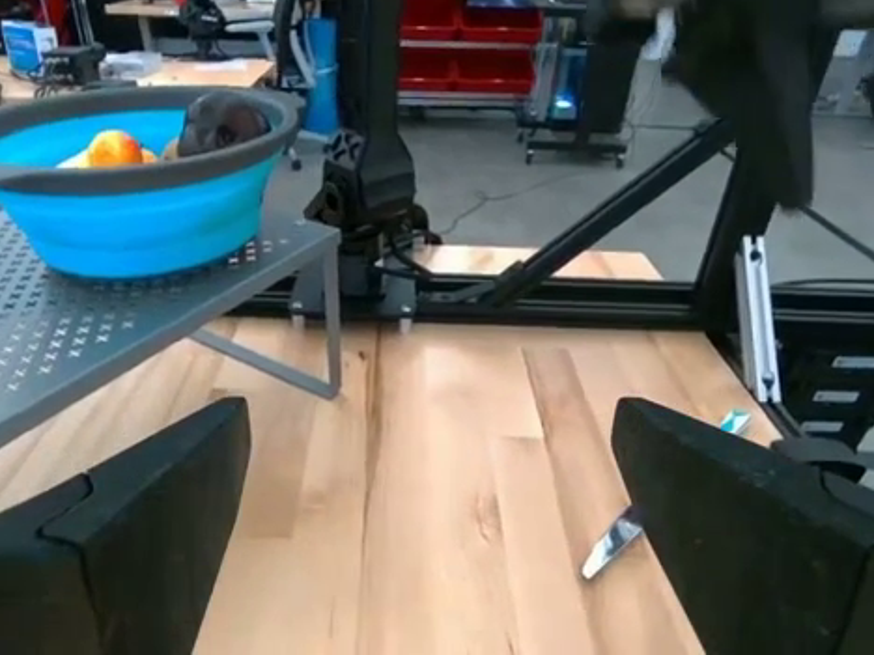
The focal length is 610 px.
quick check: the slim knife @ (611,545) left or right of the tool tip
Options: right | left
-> right
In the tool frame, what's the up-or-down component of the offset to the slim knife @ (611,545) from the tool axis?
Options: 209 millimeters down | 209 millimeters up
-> 209 millimeters down
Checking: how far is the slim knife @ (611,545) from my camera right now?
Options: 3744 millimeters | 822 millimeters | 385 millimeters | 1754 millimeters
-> 385 millimeters
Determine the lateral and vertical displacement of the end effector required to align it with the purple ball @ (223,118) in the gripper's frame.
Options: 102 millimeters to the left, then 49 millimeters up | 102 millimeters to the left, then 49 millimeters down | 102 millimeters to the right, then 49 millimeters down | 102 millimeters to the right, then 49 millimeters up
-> 102 millimeters to the left, then 49 millimeters up
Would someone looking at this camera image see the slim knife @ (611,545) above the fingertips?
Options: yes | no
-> no
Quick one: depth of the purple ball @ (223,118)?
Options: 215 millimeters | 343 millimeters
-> 343 millimeters
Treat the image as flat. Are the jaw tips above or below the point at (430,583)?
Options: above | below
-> above
